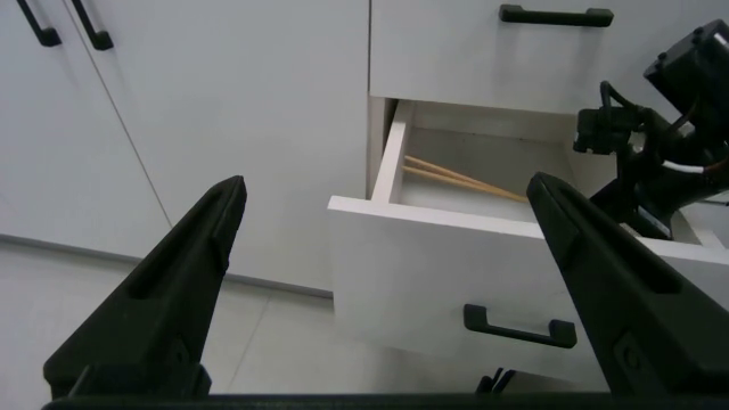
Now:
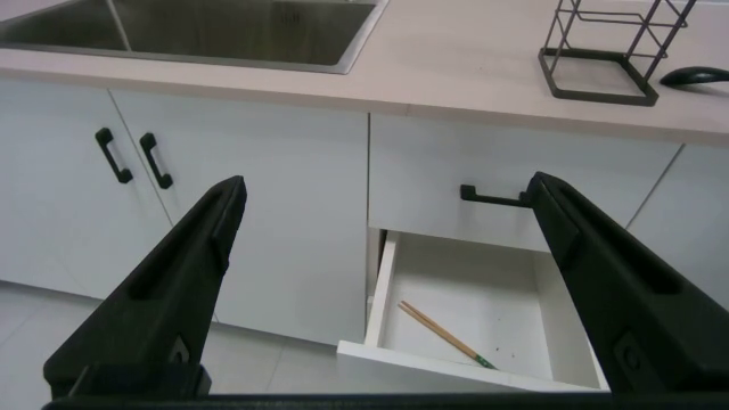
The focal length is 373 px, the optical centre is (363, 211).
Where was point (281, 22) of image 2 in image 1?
out of view
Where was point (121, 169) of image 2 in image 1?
[43, 27]
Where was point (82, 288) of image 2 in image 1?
[30, 228]
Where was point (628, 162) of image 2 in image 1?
out of view
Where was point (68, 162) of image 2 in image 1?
out of view
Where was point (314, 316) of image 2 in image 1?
[304, 247]
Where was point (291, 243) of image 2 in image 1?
[269, 132]
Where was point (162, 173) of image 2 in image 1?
[97, 30]
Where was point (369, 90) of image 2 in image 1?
out of view
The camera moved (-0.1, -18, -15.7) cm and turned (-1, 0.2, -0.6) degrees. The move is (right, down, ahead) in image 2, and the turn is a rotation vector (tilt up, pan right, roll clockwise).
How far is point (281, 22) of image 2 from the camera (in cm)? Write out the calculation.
Same point in image 1: out of view, so can't triangulate
Depth by eye ≈ 84.2 cm
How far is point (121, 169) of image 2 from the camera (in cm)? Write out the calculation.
Same point in image 1: (43, 27)
Lens distortion: small
Without the rotation = (43, 27) rotated by (1, -0.2, 0.6) degrees = (40, 15)
Disparity in y = 15 − 169 = -154 px
Pixels from centre = 15 − 211 = -196 px
Depth = (focal length × move down − pixels from centre × move ahead) ÷ disparity = (373 × (-18) − (-196) × (-15.7)) ÷ (-154) = (-6714 − 3077.2) ÷ (-154) = -9791.2 ÷ (-154) = 63.6 cm
